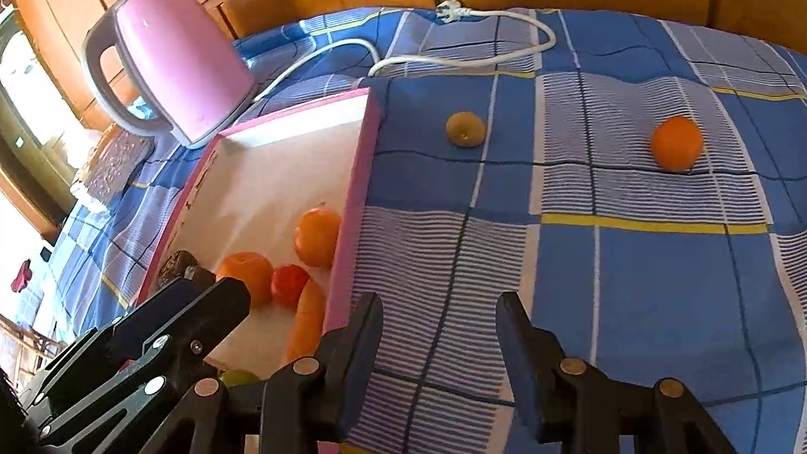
Width across the kiwi at x=466, y=129, please. Answer: 3.0 centimeters
Report the point-to-point distance between the loose orange at x=676, y=143 and the kiwi at x=466, y=129. Answer: 14.8 centimeters
For this image, determine the depth of the checked cloth at x=641, y=266. Answer: 16.4 centimeters
